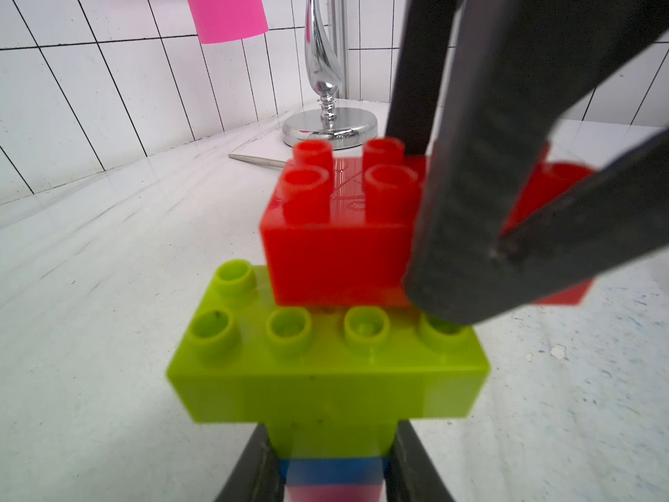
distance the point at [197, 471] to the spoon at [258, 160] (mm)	300
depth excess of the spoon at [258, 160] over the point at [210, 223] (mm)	88
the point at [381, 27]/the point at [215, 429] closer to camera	point at [215, 429]
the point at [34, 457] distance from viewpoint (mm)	116
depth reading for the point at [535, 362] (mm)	140
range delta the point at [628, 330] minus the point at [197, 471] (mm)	44
